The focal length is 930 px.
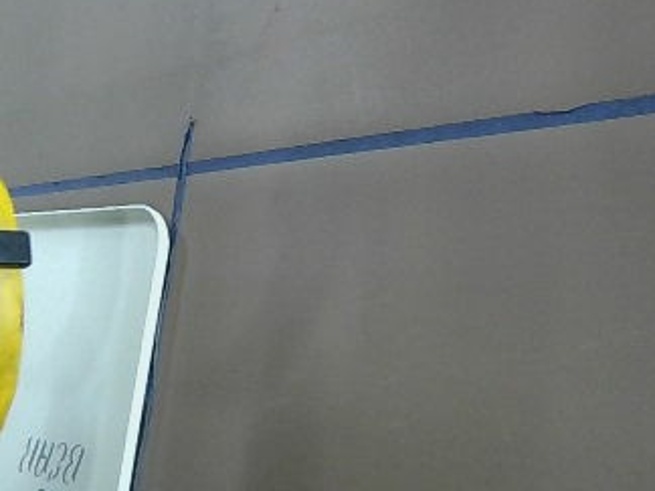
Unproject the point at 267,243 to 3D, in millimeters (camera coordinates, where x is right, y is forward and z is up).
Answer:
(-39, 617, 1)

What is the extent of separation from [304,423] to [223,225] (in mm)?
161

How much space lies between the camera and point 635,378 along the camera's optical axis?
0.439 meters

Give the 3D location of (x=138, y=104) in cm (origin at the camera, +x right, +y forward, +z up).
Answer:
(-15.1, 74.7, 11.3)

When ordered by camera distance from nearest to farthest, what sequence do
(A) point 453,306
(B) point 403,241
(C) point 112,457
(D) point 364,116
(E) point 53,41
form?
(A) point 453,306, (B) point 403,241, (D) point 364,116, (C) point 112,457, (E) point 53,41

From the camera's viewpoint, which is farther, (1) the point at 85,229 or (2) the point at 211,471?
(1) the point at 85,229

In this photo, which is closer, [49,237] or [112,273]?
[112,273]

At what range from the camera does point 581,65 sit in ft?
1.626

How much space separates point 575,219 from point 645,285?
52mm

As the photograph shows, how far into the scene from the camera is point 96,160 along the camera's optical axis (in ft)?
2.520

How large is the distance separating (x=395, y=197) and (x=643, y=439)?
8.00 inches

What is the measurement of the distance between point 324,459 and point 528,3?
28.6cm

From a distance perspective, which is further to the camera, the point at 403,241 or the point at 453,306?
the point at 403,241

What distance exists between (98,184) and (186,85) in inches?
4.66

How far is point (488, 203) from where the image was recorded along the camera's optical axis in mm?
514

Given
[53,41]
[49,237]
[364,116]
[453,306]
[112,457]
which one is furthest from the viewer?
[53,41]

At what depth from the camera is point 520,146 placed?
1.668 feet

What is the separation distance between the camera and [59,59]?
84.0 centimetres

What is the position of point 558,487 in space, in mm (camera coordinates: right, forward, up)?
(112, 451, -118)

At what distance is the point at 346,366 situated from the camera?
553 millimetres

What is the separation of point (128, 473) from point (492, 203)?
325mm

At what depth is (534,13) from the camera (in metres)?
0.522

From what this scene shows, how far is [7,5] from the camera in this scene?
92.9 centimetres
